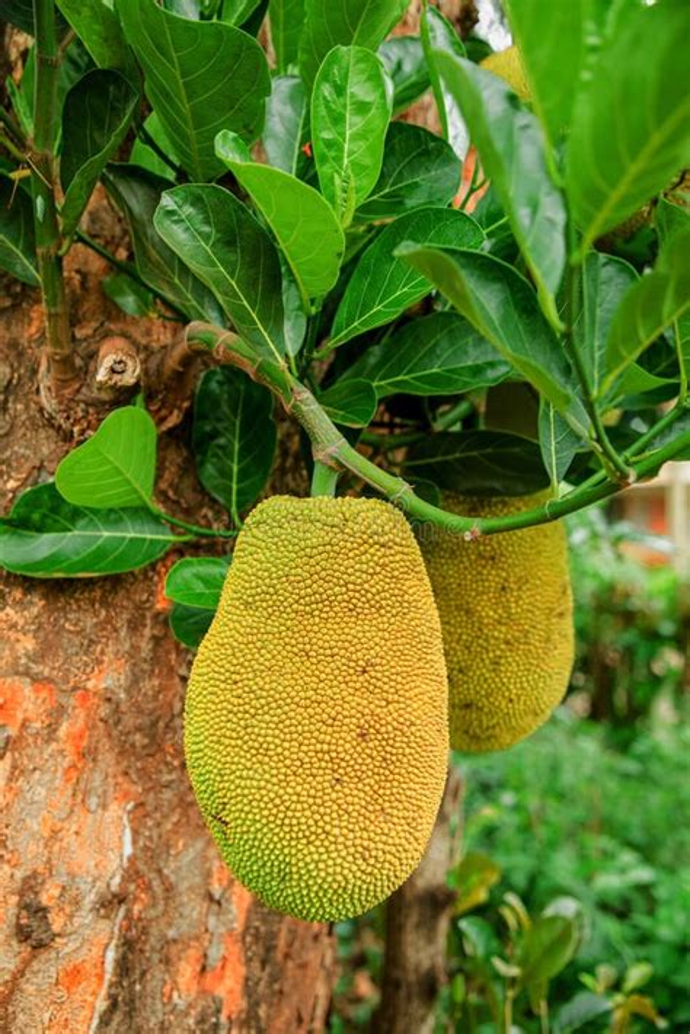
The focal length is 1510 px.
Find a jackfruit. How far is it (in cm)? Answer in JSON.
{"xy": [322, 706], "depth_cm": 115.4}
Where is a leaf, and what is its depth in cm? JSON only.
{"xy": [513, 167], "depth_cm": 91.3}
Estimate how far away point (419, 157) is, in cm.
129.3
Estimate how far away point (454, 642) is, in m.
1.500
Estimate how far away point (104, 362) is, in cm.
139.6
